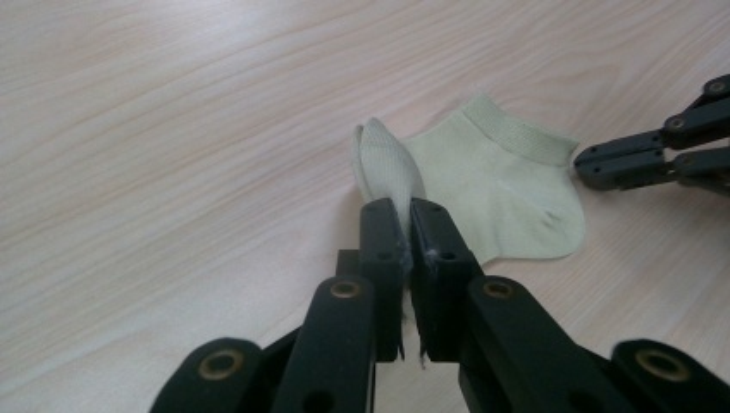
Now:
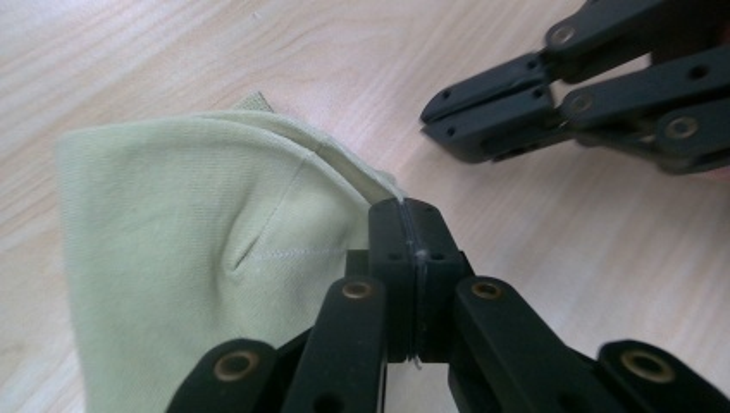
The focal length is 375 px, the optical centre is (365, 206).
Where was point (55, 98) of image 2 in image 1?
[362, 115]
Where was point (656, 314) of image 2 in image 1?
out of view
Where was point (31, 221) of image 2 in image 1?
[347, 183]
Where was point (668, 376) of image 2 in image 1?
on the gripper
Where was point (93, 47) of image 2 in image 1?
[383, 89]
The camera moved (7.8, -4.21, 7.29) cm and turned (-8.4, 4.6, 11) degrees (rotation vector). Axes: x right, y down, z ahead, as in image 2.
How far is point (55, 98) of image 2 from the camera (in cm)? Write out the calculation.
In image 1: (362, 115)
Lens distortion: small
Corrected for the turn = (362, 115) rotated by (8.4, -4.6, -11) degrees = (307, 59)
Shift in x = 307 - 55 = 252 px
Pixels from centre = 307 - 365 = -58 px
Depth = (focal length * move right - pixels from centre * move ahead) / shift = (375 * 7.8 - (-58) * 7.29) / 252 = (2925 - (-422.82)) / 252 = 3347.82 / 252 = 13.3 cm
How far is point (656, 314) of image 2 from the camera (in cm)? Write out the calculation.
In image 1: out of view, so can't triangulate
Depth ~ 14.9 cm
